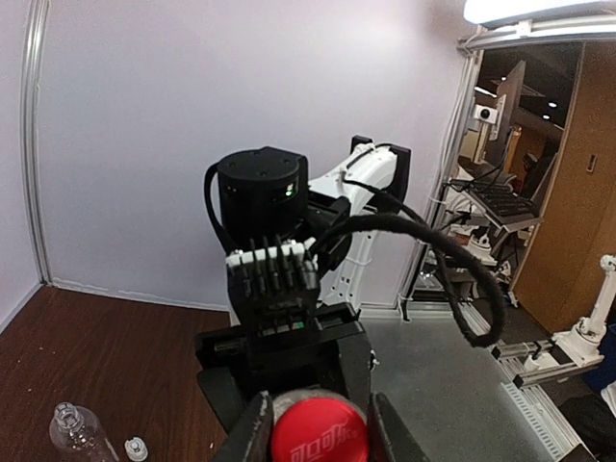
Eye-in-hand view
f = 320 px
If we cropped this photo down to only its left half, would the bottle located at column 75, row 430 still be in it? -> yes
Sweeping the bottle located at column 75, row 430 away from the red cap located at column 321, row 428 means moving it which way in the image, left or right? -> left
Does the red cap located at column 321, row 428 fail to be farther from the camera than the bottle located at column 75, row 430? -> yes
